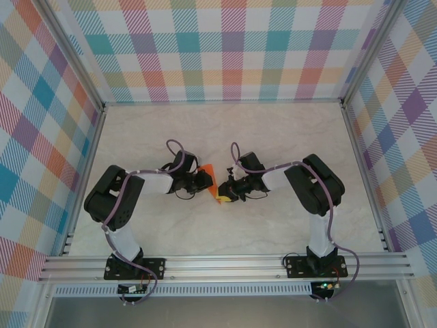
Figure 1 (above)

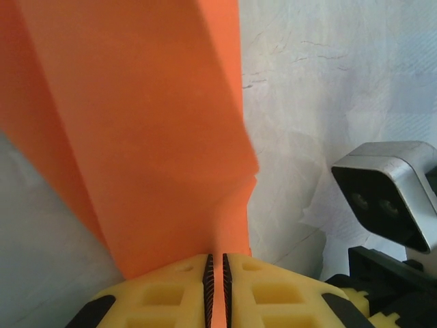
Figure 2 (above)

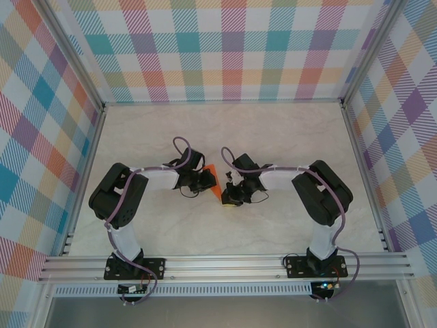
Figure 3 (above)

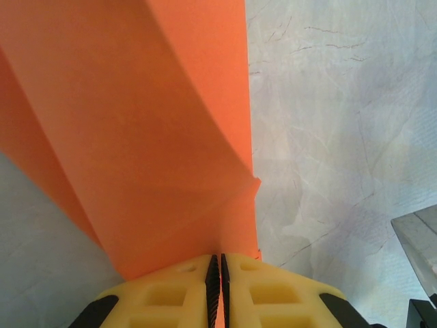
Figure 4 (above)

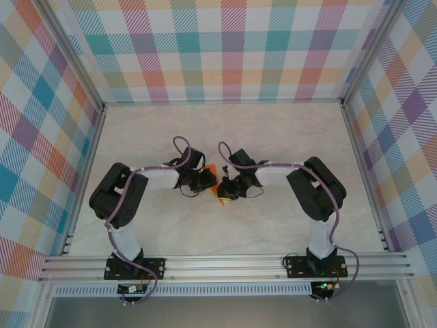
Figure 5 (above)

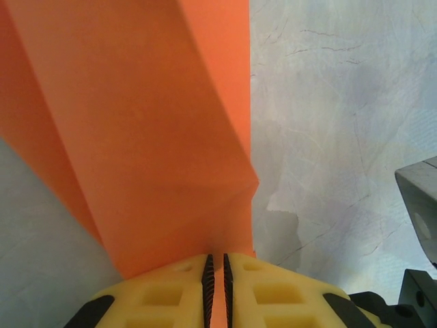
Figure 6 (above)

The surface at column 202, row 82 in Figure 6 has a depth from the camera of 0.07 metres.
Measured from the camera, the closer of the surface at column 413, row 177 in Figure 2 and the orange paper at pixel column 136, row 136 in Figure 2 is the orange paper at pixel column 136, row 136 in Figure 2.
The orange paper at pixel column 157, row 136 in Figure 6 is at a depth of 0.07 metres.
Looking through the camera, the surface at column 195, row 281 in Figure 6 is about 0.07 metres away.
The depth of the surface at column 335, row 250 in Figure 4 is 0.15 metres.
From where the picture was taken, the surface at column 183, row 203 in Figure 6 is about 0.08 metres away.
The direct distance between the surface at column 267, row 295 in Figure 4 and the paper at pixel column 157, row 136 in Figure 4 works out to 0.05 metres.
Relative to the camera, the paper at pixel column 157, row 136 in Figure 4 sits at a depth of 0.07 metres.
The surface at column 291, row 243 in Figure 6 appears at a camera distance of 0.12 metres.
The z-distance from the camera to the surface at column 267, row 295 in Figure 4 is 0.07 metres.
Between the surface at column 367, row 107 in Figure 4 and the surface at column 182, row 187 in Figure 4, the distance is 0.11 metres.
